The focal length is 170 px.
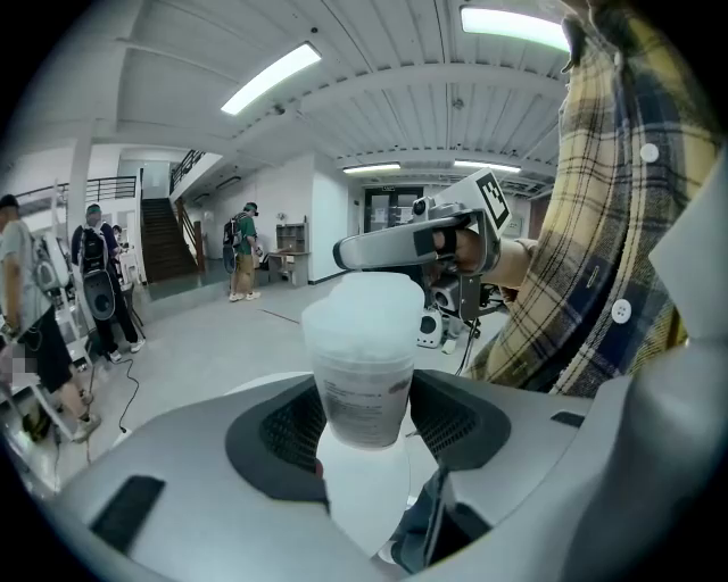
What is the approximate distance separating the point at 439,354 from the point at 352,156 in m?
4.179

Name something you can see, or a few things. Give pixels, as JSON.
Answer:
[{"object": "cotton swab container", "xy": [365, 362]}]

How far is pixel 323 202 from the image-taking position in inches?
138.15

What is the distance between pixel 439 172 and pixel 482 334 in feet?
12.231

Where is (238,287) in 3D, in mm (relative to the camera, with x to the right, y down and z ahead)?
(-2189, -66, 2560)

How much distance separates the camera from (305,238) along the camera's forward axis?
3375 millimetres

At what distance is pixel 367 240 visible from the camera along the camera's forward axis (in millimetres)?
129

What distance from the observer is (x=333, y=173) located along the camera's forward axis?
357.8 cm

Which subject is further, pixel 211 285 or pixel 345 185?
pixel 345 185

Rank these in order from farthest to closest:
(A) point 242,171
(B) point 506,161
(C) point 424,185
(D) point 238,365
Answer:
(C) point 424,185 → (A) point 242,171 → (B) point 506,161 → (D) point 238,365

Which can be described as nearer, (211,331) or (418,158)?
(211,331)

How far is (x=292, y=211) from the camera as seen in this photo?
3379 millimetres

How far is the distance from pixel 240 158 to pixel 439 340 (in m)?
4.951

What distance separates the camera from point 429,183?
411.4cm

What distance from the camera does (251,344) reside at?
154.8 centimetres

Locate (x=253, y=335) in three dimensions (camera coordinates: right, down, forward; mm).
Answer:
(-1263, 506, 1695)

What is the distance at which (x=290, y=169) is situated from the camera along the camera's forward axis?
10.273 ft

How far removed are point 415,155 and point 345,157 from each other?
5.239ft
